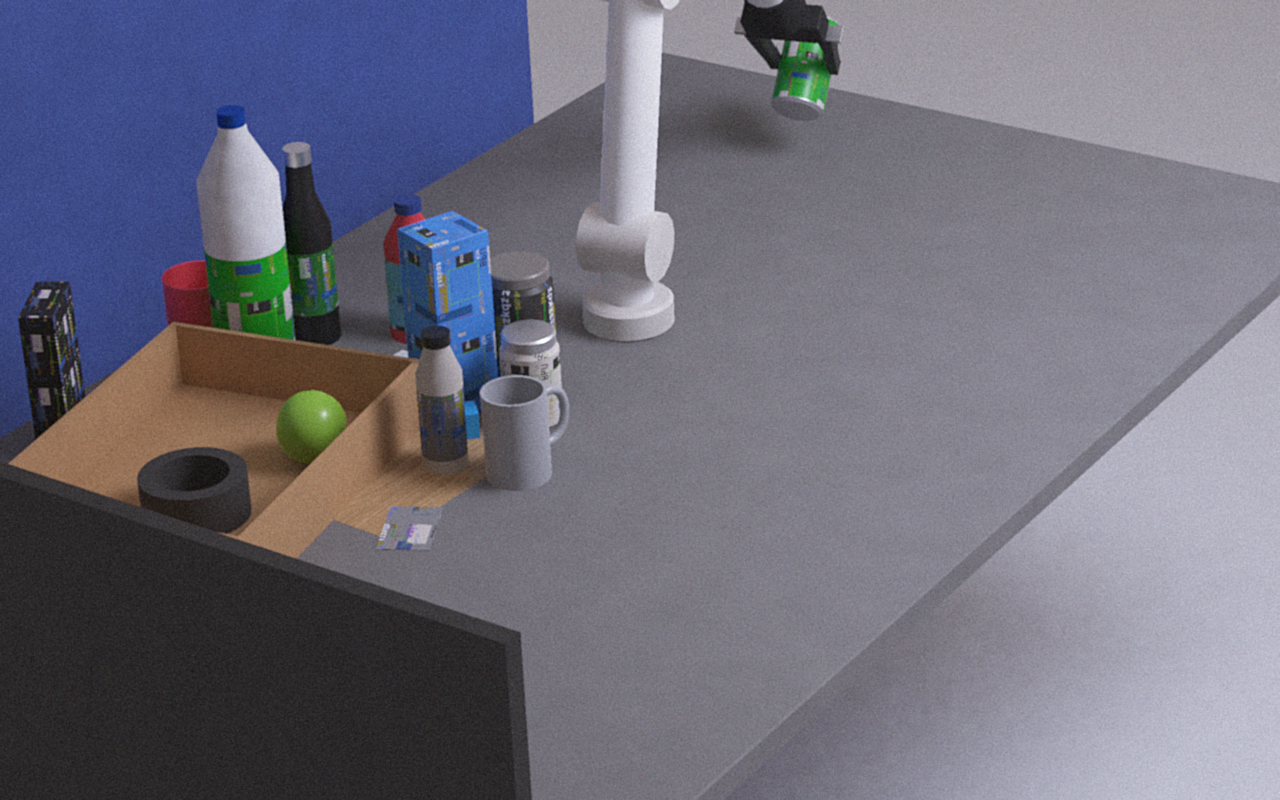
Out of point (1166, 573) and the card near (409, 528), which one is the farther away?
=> Point (1166, 573).
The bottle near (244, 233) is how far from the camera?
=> 3.52 m.
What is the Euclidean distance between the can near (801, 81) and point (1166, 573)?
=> 1.04 m.
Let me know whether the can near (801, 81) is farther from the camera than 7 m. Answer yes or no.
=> No.
